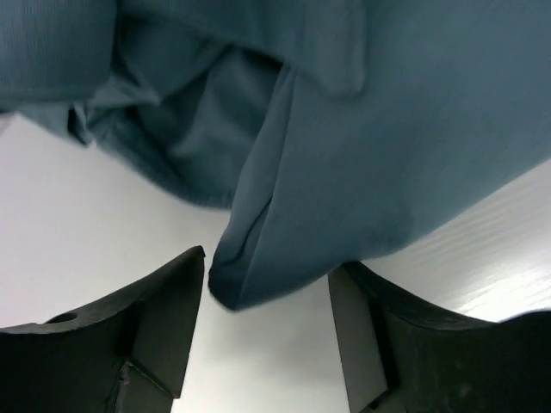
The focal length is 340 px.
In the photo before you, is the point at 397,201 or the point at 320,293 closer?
the point at 397,201

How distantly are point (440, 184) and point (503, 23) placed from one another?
5.9cm

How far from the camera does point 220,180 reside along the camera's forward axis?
16.5 centimetres

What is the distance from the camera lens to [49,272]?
226 mm

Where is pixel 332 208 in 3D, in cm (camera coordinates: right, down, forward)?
(2.1, 0.0, 13.1)

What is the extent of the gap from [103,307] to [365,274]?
7.6cm

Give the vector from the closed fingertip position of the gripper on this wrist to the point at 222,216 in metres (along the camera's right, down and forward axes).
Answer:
(-0.024, -0.015, 0.030)

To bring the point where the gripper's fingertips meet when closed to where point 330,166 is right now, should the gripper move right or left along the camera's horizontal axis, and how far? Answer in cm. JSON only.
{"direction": "right", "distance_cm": 2.5}

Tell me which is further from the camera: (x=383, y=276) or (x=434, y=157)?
(x=383, y=276)

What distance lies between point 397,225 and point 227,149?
3.22 inches

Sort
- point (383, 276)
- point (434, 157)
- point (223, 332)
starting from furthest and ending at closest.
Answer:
point (223, 332), point (383, 276), point (434, 157)

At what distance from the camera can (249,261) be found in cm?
13.5

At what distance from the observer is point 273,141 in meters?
0.130

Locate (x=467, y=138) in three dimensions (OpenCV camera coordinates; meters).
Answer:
(0.071, -0.026, 0.125)

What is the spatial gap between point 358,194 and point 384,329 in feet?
0.237

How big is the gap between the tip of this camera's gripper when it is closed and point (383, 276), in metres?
0.057

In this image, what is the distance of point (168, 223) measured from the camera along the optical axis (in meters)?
0.190

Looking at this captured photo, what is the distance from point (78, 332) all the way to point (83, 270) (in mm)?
178

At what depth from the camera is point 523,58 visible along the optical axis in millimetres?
118

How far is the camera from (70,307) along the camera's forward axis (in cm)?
22.5

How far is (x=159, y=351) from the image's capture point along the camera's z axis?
88 mm

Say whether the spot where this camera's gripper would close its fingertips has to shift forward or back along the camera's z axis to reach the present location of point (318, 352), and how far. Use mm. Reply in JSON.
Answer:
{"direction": "forward", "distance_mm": 25}

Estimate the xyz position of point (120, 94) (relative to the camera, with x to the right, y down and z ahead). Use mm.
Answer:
(-67, -49, 145)

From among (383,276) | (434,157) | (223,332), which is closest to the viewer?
(434,157)

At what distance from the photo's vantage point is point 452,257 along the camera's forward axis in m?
0.147

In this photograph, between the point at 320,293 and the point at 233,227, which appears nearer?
the point at 233,227

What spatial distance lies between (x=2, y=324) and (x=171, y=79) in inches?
9.35
